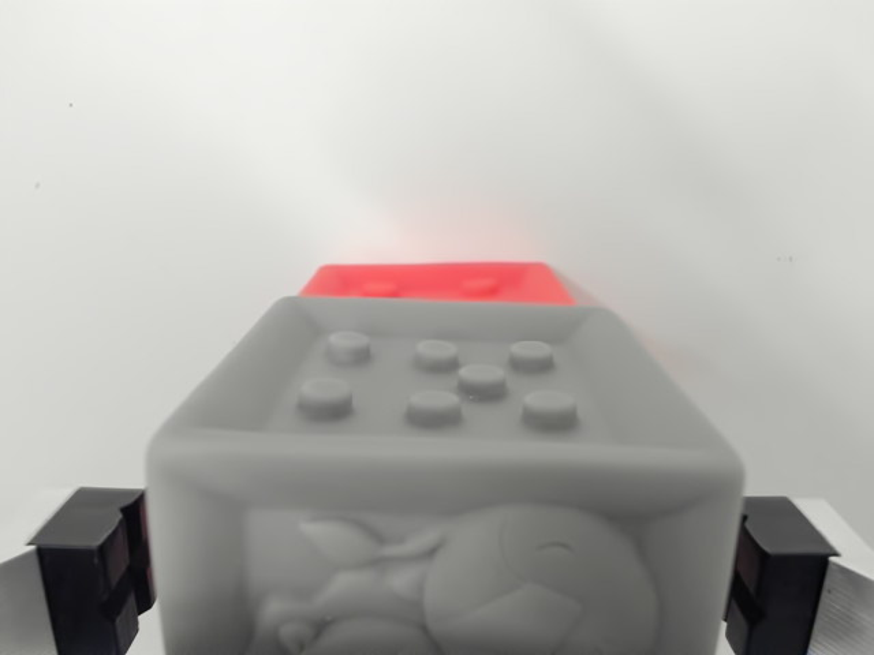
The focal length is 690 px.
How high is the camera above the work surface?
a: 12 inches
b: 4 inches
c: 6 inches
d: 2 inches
c
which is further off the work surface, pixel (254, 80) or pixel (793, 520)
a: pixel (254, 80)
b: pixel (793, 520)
b
